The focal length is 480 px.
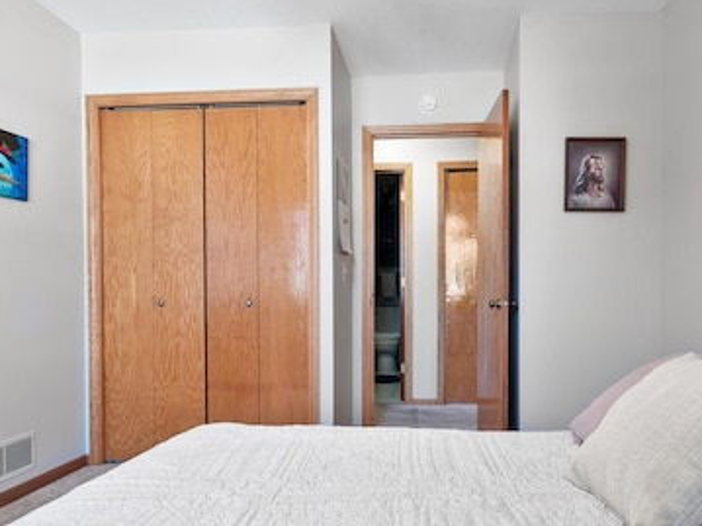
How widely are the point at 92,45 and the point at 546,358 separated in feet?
10.3

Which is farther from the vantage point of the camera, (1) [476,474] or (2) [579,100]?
(2) [579,100]

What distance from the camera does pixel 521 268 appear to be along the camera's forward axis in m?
2.50

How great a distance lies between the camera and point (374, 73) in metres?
3.45

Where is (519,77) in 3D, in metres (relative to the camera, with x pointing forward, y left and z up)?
(2.60, -0.94, 1.00)

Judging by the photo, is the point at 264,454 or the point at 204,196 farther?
the point at 204,196

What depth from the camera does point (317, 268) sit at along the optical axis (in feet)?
9.02

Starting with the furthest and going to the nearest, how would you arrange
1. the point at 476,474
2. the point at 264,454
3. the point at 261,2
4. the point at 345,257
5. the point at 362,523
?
1. the point at 345,257
2. the point at 261,2
3. the point at 264,454
4. the point at 476,474
5. the point at 362,523

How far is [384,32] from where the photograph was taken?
9.47 feet

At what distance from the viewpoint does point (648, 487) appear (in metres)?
0.76

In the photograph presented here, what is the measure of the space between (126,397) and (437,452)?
2274mm

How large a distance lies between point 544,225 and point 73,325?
2704 mm

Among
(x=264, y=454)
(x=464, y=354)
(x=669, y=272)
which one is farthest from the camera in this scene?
(x=464, y=354)

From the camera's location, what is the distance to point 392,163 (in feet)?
14.4

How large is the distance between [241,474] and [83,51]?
113 inches

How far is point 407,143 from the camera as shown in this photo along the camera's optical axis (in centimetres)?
435

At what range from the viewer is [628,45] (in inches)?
97.1

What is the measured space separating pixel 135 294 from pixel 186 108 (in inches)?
43.9

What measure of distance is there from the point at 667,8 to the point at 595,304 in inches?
60.6

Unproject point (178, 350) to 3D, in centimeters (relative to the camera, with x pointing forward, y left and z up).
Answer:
(288, 97, -53)

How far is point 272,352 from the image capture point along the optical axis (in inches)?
110

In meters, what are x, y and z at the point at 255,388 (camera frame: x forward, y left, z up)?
(2.79, 0.53, -0.74)
